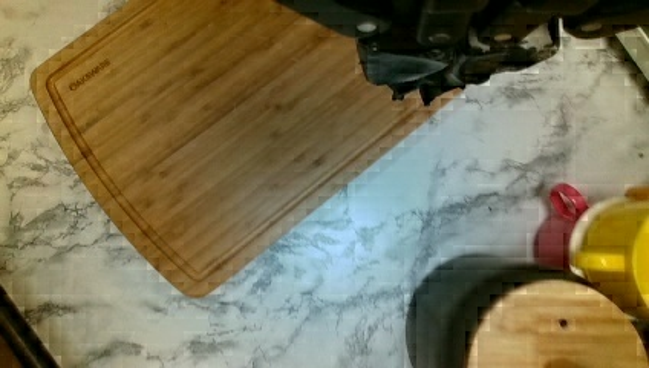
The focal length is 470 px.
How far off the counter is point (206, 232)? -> 1.5 cm
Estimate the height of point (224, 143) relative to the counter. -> 1.7 cm
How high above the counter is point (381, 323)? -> 0.0 cm
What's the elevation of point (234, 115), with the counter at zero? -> 1.8 cm
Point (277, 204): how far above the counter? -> 1.6 cm
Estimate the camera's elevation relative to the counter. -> 51.1 cm
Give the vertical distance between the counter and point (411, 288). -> 0.0 cm
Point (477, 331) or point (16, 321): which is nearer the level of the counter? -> point (16, 321)
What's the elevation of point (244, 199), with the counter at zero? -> 1.6 cm
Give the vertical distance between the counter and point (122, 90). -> 1.7 cm
